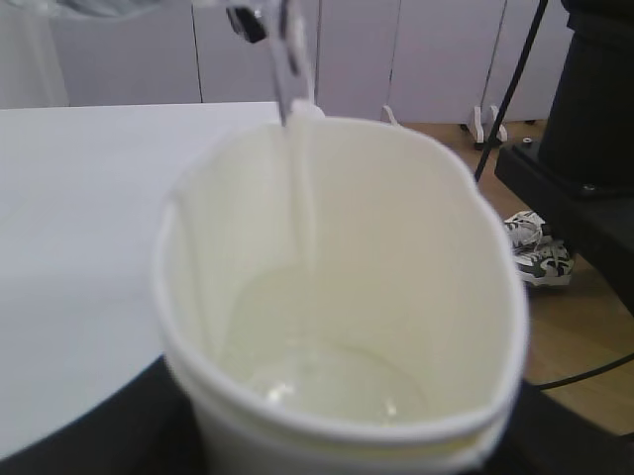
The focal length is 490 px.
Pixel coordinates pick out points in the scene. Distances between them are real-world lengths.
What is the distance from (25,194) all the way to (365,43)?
162.8cm

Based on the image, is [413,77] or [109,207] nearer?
[109,207]

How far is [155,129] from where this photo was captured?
17.75 inches

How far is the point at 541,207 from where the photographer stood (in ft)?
1.079

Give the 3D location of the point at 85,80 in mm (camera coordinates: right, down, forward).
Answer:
(-698, -425, 1483)

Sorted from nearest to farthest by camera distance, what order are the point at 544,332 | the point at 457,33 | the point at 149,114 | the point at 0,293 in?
the point at 0,293
the point at 149,114
the point at 544,332
the point at 457,33

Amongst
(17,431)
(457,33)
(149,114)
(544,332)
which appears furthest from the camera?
(457,33)

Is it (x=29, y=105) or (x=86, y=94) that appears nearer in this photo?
(x=29, y=105)

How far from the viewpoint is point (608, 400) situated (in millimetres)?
1046

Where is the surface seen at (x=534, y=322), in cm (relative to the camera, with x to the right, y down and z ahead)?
(54.6, 25.3, 123.3)

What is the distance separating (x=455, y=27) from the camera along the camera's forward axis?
1.892m

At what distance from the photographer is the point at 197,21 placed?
1484 millimetres

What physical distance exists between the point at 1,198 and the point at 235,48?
4.390 feet

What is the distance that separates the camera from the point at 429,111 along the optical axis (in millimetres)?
2080

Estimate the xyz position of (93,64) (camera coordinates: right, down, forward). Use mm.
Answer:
(-665, -467, 1465)

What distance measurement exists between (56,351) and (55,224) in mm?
114

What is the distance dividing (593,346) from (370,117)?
117.9 centimetres

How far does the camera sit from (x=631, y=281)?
254 mm

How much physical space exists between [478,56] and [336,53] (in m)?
0.635

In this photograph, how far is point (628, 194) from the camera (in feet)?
0.996

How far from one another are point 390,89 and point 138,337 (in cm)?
184.3

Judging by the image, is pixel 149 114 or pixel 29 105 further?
pixel 29 105

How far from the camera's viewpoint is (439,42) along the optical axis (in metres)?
1.905
